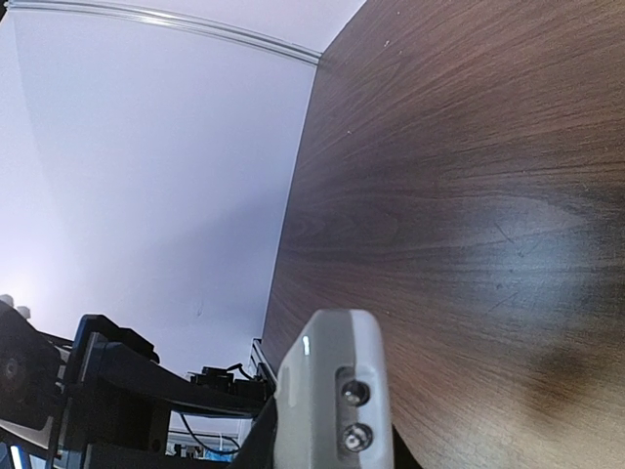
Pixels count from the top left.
Can you tell me whether the spot at pixel 456,289 or the spot at pixel 479,405 is closer to the camera?
A: the spot at pixel 479,405
B: the spot at pixel 456,289
A: the spot at pixel 479,405
Say how far the spot at pixel 141,453 is from the spot at pixel 113,153.
A: 715 mm
B: 1158 mm
A: 715 mm
Determine whether the spot at pixel 141,453 or the spot at pixel 238,225 is closer to the camera.
A: the spot at pixel 238,225
B: the spot at pixel 141,453
B: the spot at pixel 141,453
Using depth, how far is the spot at pixel 111,309 from the spot at pixel 479,405?
A: 1594 mm
B: 736 mm
B: 736 mm
Can you tell if the spot at pixel 237,309 is more than 440 mm away from the camera?
A: Yes
B: No
A: Yes
